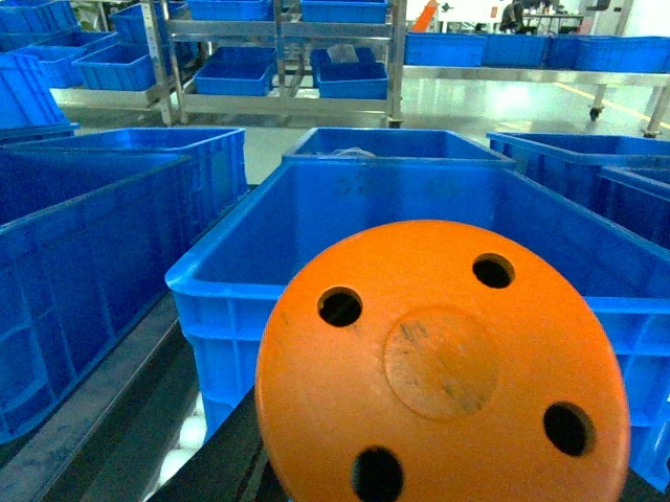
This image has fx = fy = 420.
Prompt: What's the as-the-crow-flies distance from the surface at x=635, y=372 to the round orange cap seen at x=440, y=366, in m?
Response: 0.228 m.

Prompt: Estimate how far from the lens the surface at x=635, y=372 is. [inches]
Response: 9.2 in.

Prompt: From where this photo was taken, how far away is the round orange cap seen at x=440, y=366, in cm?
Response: 6.8 cm.

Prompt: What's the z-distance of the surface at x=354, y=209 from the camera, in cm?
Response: 62.7 cm.

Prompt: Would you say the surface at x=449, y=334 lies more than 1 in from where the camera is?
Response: Yep.

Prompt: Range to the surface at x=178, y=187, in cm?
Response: 61.3 cm.

